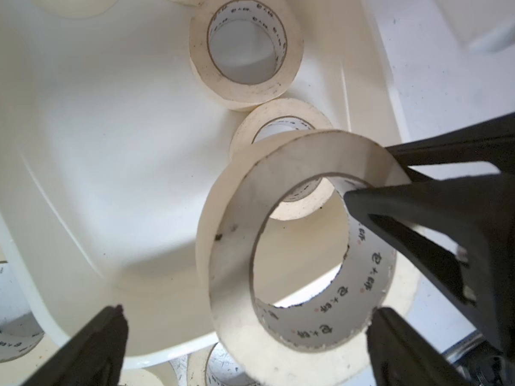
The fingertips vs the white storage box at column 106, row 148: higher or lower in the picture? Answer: lower
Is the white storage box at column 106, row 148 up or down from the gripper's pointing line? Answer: down
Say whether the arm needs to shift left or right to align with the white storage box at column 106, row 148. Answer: left
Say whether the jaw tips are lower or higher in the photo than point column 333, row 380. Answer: higher
